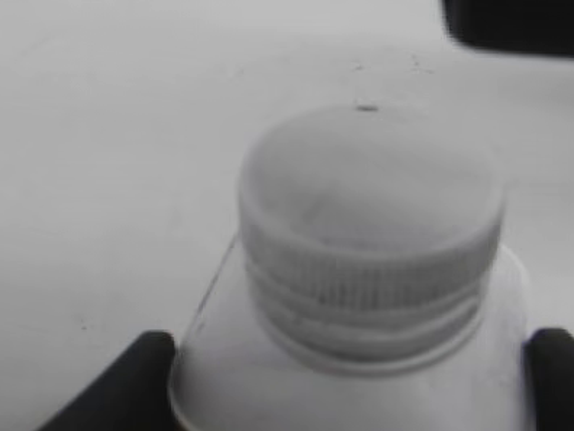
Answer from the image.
nearer the camera? the surface at <51, 41> or the surface at <284, 118>
The surface at <284, 118>, I think.
Estimate depth: the cap near <373, 234>. (Unit: centimeters)
About 9.3 centimeters.
Along the viewing direction, how far away is the surface at <368, 354>? (Unit: centimeters)
That's 9.7 centimeters.
Tell me: the surface at <147, 280> or the surface at <84, 22>, which is nearer the camera?
The surface at <147, 280> is closest.
Give me the range from the camera to the surface at <263, 183>. (Unit: centimeters)
Close to 10.1 centimeters.
From the camera, how far is the surface at <245, 362>? (Unit: centimeters)
It's 10.5 centimeters away.
Roughly how far is the surface at <84, 22> from the cap near <373, 234> in the actual scene? (Unit: centimeters)
Approximately 35.6 centimeters.
